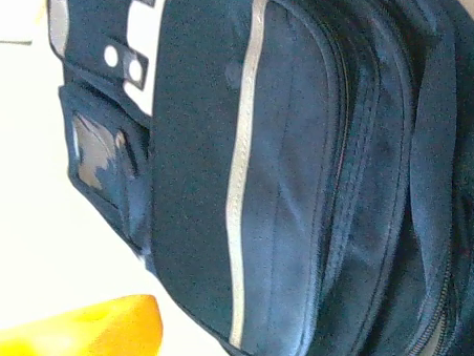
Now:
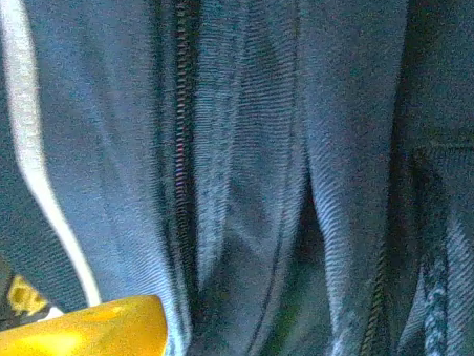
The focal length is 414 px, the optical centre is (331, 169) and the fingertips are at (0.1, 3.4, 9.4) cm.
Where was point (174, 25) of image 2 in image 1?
[342, 131]
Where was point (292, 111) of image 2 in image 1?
[399, 171]
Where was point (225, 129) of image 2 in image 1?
[354, 186]
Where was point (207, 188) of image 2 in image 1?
[339, 224]
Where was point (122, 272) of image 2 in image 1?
[270, 287]
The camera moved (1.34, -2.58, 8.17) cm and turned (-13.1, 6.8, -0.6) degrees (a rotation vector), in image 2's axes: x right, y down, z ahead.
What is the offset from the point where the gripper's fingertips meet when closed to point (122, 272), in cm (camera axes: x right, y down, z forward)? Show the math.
In image 1: (270, 287)
Lens distortion: small
Without the rotation = (270, 287) rotated by (13.1, -6.8, 0.6) degrees = (221, 190)
Shift in x = 221 - 122 = 99 px
Pixels from centre = 221 - 331 = -110 px
Depth = (focal length · move right - pixels from centre · move ahead) / shift = (414 · 1.34 - (-110) · 8.17) / 99 = (554.76 - (-898.7)) / 99 = 1453.46 / 99 = 14.7 cm
Right of the camera = (x - centre x) · depth / focal length = (122 - 331) · 14.7 / 414 = -7.4 cm
Down from the camera = (y - centre y) · depth / focal length = (272 - 169) · 14.7 / 414 = 3.7 cm
From the fingertips = (right, down, depth) - fingertips = (-7.4, 3.7, 14.7) - (0.1, 3.4, 9.4) = (-7.5, 0.3, 5.3) cm
If I closed now, would that point be between the fingertips? no
